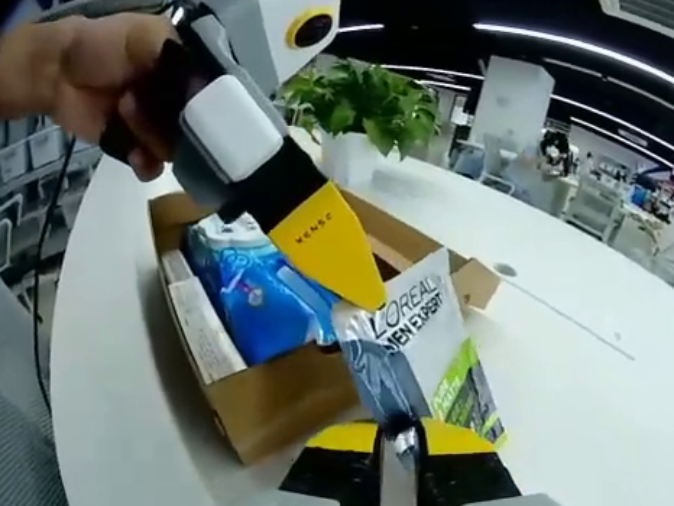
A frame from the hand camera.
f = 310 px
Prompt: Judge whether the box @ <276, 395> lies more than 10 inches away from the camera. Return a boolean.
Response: false

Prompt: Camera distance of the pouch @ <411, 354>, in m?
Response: 0.118 metres, roughly.

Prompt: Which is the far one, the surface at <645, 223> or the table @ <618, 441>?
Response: It would be the surface at <645, 223>.

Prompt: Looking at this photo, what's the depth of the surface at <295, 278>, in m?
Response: Depth: 0.247 metres.

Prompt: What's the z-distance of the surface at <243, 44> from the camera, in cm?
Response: The camera is 11.1 centimetres from the surface at <243, 44>.

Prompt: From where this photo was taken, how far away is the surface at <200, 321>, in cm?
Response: Estimated at 18.7 centimetres.

